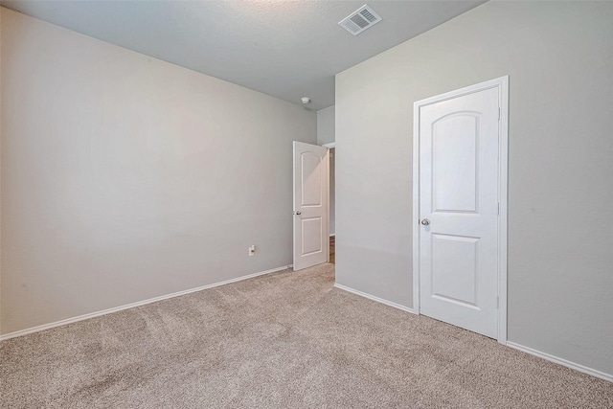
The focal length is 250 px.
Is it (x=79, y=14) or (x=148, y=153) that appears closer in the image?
(x=79, y=14)

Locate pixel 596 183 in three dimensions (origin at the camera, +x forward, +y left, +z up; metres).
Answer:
(1.57, -1.82, 0.13)

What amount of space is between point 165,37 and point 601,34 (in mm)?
3342

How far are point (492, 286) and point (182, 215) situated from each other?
10.5 ft

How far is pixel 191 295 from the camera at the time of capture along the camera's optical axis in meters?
2.97

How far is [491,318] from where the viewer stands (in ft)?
6.58

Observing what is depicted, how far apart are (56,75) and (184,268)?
2220 millimetres

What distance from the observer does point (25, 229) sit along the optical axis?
6.93 ft

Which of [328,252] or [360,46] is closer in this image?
[360,46]

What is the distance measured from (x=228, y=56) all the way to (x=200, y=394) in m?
3.02

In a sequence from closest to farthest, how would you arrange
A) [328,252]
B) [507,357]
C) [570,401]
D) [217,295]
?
[570,401] < [507,357] < [217,295] < [328,252]

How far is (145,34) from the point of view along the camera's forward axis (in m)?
2.34

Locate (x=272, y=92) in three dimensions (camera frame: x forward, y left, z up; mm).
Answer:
(3693, 504, 1662)

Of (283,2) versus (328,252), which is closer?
(283,2)

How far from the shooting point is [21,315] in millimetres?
2109

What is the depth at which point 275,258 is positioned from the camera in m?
3.93

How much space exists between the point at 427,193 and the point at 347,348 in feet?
5.02

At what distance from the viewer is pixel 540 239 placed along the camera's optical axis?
5.80 feet

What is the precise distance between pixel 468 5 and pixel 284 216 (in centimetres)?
321

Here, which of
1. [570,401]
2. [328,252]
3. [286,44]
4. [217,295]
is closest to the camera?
[570,401]

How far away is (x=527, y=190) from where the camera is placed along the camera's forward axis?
1812 millimetres

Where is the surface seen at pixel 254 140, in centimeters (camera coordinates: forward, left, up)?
(365, 77, 94)

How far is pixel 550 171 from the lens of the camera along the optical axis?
1.72m
